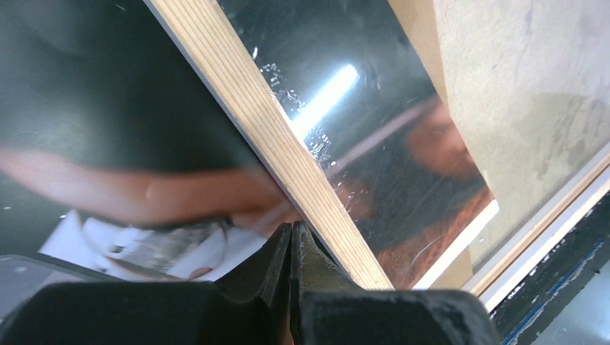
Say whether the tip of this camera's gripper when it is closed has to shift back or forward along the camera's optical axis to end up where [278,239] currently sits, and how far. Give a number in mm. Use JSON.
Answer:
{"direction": "back", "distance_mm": 34}

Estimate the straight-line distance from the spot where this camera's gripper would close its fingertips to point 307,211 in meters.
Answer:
0.010

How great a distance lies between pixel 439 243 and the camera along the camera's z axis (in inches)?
8.73

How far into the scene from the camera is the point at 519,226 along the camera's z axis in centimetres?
27.4

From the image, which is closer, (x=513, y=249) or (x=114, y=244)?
(x=114, y=244)

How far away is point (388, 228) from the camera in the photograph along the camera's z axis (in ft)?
0.637

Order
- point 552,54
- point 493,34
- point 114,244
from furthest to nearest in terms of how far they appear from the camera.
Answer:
1. point 552,54
2. point 493,34
3. point 114,244

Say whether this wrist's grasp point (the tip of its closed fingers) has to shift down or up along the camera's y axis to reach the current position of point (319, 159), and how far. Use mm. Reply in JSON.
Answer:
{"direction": "up", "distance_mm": 33}

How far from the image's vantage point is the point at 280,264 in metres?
0.091

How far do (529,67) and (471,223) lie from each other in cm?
11.5

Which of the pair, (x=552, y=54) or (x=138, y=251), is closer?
(x=138, y=251)

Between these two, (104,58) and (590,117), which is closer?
(104,58)

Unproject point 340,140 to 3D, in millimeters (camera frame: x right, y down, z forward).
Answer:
(16, -18, 158)

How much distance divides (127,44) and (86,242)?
79mm

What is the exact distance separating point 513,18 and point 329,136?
0.141 metres

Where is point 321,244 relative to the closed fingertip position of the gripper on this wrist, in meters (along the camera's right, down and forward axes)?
(0.014, 0.011, 0.011)

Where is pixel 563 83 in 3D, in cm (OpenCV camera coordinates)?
(19.2, -6.9, 23.0)

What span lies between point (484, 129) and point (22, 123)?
0.788 feet

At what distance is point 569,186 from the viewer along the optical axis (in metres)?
0.282

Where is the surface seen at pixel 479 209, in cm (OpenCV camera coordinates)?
(12.5, 2.5, 22.6)

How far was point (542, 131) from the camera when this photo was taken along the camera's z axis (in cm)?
23.9

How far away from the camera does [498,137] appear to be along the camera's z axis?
0.716ft

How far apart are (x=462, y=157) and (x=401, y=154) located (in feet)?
0.169

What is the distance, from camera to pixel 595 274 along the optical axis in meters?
0.376

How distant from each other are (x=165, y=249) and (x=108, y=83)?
73 millimetres

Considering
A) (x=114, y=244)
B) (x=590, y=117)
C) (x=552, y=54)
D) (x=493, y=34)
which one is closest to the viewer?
(x=114, y=244)

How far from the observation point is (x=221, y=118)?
13.0 cm
